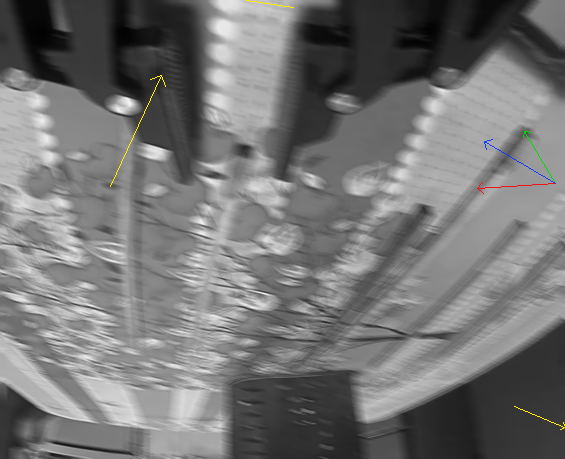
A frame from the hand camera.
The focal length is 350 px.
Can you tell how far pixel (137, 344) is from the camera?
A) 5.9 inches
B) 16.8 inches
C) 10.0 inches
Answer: C)
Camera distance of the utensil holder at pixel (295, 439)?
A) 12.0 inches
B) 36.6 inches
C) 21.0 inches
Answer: A)
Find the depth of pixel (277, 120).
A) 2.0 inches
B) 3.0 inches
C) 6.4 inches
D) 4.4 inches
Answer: D)
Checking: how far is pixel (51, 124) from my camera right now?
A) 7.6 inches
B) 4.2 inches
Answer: B)
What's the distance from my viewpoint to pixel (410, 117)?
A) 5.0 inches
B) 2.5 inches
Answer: A)
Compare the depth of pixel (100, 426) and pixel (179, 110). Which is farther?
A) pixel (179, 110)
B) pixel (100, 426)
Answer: B)
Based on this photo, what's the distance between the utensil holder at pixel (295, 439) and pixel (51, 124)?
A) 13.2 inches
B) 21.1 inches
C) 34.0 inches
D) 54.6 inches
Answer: A)
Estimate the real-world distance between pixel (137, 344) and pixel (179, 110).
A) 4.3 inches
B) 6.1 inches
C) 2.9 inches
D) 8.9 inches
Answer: D)
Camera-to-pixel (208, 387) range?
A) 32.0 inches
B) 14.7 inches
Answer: B)
